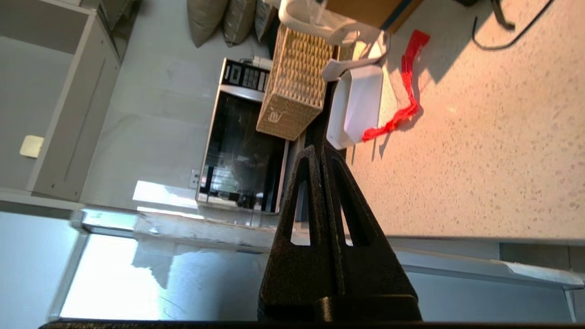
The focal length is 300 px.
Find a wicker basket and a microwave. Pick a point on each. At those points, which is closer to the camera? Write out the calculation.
Wicker basket: pixel (295, 88), depth ≈ 75.9 cm
Microwave: pixel (244, 159), depth ≈ 99.3 cm
Comparison: 75.9 < 99.3
Closer to the camera: wicker basket
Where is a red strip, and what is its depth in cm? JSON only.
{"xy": [419, 38], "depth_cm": 46.1}
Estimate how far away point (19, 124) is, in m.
1.12
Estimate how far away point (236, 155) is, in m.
0.98
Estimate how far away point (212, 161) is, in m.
0.95
